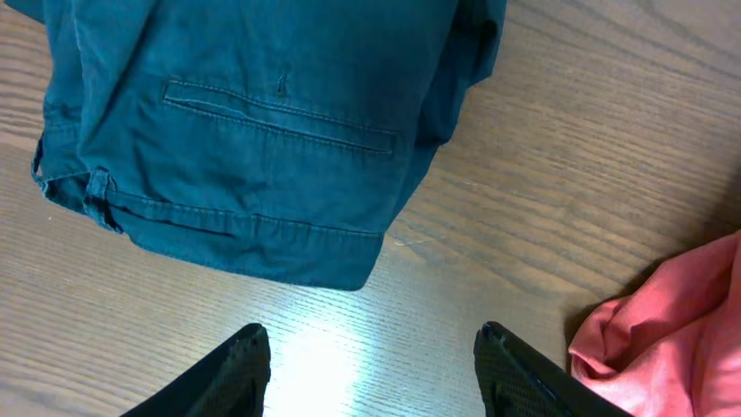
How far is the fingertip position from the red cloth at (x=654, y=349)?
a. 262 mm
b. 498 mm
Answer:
a. 262 mm
